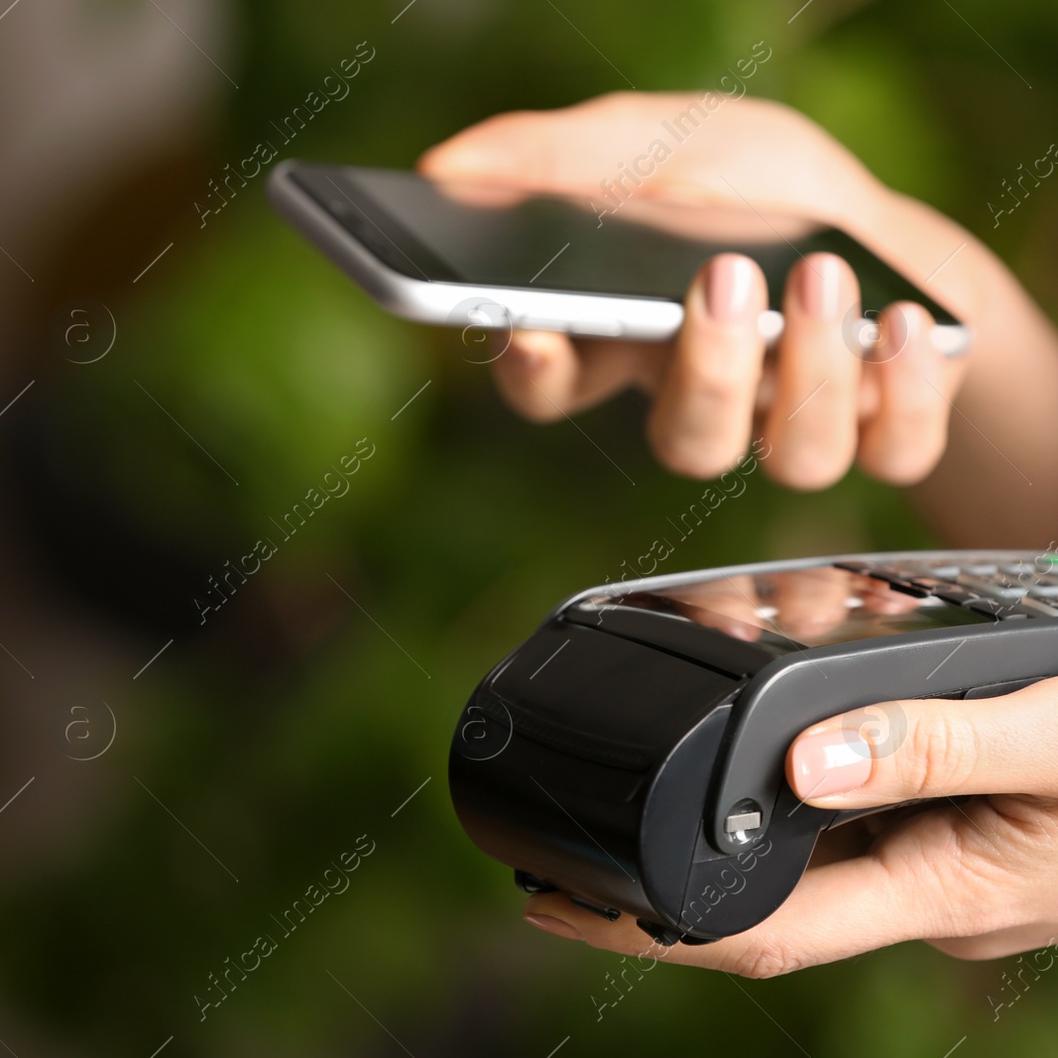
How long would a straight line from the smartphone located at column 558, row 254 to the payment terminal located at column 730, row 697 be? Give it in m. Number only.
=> 0.134
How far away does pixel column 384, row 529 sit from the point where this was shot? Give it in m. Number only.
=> 0.462
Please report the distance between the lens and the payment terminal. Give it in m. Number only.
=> 0.273
